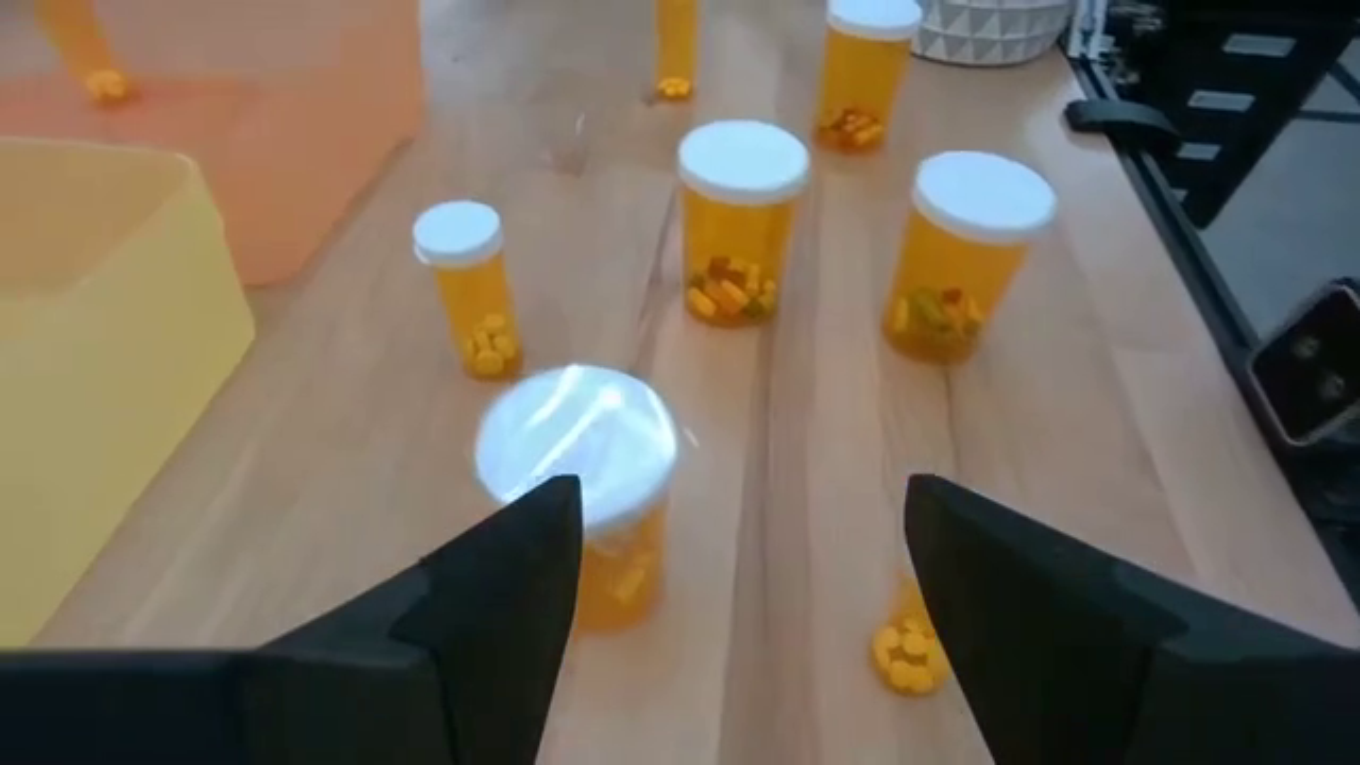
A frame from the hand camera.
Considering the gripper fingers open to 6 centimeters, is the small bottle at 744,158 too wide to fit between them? no
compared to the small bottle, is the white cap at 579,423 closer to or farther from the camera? closer
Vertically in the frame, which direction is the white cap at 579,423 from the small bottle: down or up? down
